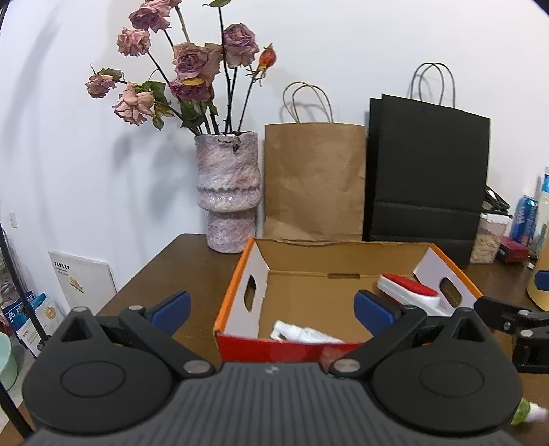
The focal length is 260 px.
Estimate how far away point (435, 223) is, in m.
0.43
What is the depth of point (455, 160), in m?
0.38
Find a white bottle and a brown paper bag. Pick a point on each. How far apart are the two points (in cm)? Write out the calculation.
White bottle: pixel (294, 333), depth ≈ 28.1 cm
Brown paper bag: pixel (315, 163), depth ≈ 47.6 cm
Offset in the image plane ≈ 25.3 cm
Depth offset = 47.6 − 28.1 = 19.5 cm
Total distance = √(offset in the image plane² + depth offset²) = √(25.3² + 19.5²) = 31.9 cm
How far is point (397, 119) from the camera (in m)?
0.38
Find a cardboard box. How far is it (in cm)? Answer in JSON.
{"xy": [304, 284], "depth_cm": 41.7}
